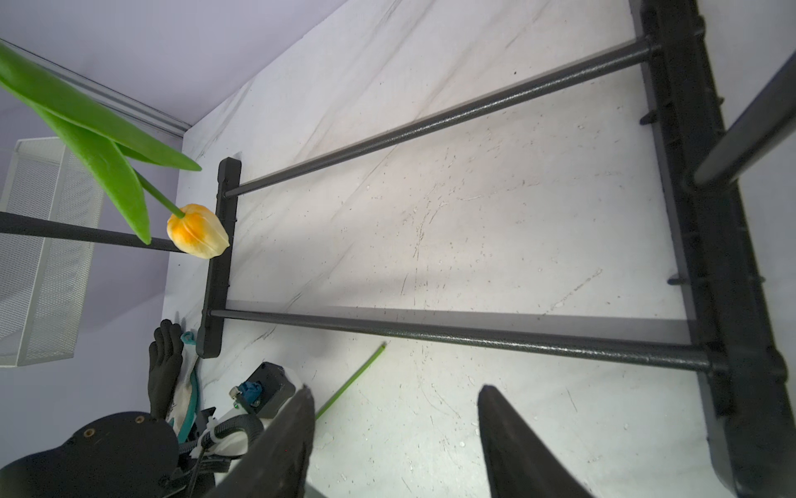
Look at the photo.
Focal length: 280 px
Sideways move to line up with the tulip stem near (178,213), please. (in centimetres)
Estimate: 16.3 cm left.
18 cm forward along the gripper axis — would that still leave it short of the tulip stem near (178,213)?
nope
